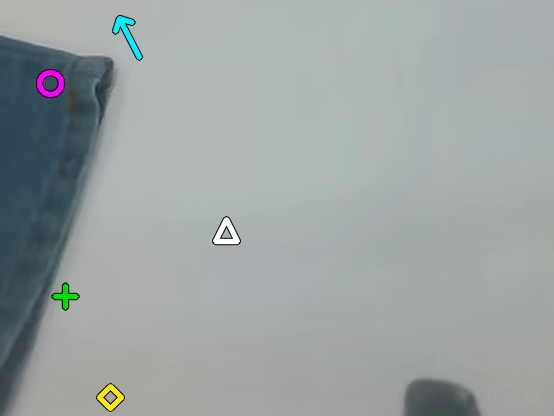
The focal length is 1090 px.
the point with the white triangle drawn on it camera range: 18.7 inches
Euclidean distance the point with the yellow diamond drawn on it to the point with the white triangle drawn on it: 3.4 inches
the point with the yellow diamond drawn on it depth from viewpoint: 17.3 inches
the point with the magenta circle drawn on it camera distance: 20.8 inches
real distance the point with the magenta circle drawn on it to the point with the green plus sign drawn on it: 4.6 inches
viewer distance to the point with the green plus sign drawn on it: 18.4 inches
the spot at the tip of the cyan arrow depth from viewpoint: 21.5 inches
